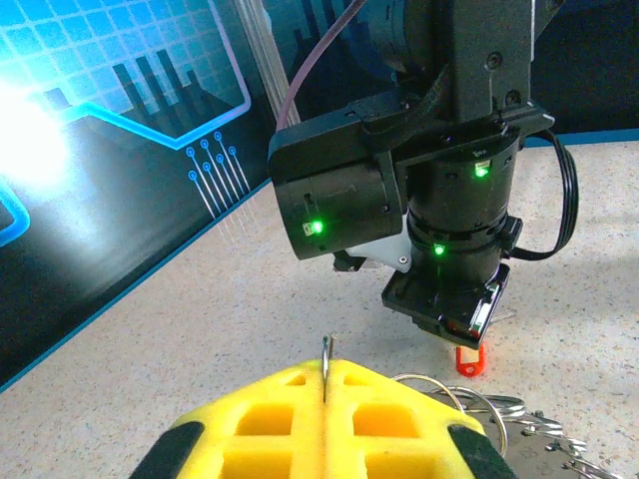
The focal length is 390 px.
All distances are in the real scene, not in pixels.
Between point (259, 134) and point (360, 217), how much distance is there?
0.705 m

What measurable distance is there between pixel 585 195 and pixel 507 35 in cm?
39.5

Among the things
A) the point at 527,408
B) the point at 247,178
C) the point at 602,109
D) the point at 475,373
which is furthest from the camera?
the point at 247,178

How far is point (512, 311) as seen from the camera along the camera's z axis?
0.342 m

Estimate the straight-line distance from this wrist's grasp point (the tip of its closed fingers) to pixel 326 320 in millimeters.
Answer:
318

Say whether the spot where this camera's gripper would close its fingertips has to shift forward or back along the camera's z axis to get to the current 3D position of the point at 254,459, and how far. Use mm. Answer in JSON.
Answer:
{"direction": "back", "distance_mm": 33}

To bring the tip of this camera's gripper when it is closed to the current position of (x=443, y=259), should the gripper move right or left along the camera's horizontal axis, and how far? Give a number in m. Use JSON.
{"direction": "right", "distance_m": 0.073}

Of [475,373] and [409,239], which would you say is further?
[475,373]

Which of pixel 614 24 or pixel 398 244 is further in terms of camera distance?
pixel 614 24

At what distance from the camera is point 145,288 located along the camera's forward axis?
58.9 centimetres

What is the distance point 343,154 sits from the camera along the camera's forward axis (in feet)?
0.613

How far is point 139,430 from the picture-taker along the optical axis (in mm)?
357

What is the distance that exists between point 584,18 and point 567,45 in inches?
1.40

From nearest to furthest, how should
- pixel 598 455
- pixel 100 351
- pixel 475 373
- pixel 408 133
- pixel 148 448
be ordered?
pixel 408 133, pixel 598 455, pixel 475 373, pixel 148 448, pixel 100 351

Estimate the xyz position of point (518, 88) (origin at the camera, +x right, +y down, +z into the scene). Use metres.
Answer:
(0.079, -0.060, 0.153)

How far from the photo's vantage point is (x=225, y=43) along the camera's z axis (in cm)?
75.9

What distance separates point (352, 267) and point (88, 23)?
1.840ft

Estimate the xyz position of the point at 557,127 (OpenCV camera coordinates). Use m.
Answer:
(0.383, -0.180, 0.618)

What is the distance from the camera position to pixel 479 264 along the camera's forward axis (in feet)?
0.762

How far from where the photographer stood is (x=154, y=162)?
660mm

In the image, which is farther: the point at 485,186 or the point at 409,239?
the point at 409,239

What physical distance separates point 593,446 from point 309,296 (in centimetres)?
28.5

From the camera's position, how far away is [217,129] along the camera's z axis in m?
0.759

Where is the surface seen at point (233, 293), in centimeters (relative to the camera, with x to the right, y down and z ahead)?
(-11.2, 7.1, 50.3)

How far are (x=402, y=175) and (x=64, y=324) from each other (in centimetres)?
57.9

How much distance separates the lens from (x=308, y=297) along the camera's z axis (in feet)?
1.474

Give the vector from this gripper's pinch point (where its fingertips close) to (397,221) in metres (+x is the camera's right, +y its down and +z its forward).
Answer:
(0.038, -0.043, 0.103)
